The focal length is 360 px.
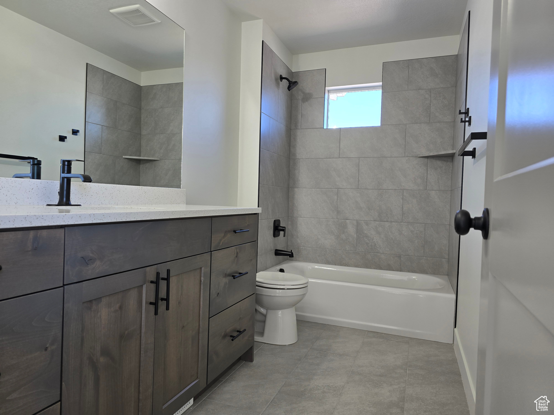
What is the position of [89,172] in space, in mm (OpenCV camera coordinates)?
(-888, -164, 1723)

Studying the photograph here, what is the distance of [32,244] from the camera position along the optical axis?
91 centimetres

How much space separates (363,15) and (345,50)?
690 millimetres

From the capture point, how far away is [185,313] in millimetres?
1529

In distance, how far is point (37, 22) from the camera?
149 centimetres

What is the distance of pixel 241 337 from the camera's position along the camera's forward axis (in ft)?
6.75

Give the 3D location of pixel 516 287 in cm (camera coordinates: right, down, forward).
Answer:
(33, 11, 50)

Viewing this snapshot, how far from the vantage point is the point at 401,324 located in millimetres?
2816

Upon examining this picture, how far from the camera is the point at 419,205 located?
11.4 ft

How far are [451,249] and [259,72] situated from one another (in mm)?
2245

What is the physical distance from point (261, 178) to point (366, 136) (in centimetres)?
119

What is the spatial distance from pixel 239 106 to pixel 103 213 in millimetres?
2333

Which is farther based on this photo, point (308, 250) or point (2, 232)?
point (308, 250)

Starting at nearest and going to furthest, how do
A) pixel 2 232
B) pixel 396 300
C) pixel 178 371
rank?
1. pixel 2 232
2. pixel 178 371
3. pixel 396 300

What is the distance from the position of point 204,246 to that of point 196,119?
1.29 meters

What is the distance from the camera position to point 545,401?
0.38 m

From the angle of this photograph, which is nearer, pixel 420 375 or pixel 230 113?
pixel 420 375

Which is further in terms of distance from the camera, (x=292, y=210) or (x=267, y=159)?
(x=292, y=210)

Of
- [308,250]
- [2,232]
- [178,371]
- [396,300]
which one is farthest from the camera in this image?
[308,250]

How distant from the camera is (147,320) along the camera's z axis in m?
1.31

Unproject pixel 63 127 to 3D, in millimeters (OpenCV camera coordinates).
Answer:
(-936, -353, 1600)

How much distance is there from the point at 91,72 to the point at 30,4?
35 centimetres

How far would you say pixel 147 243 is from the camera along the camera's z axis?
1308 mm
